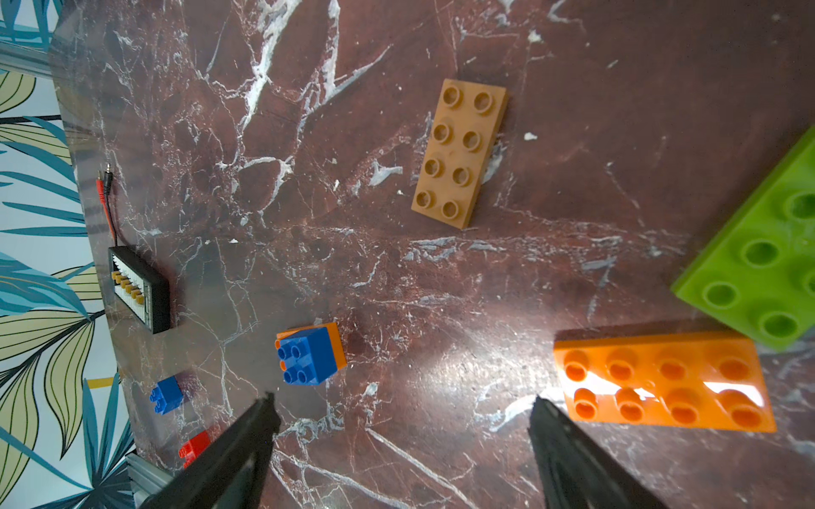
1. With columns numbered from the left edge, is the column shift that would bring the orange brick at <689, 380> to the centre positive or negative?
negative
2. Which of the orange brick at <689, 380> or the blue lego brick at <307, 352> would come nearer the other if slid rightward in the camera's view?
the blue lego brick
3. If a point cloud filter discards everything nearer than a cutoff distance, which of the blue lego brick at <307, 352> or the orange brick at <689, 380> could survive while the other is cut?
the blue lego brick
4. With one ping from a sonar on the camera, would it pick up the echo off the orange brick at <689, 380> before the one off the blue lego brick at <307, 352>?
yes
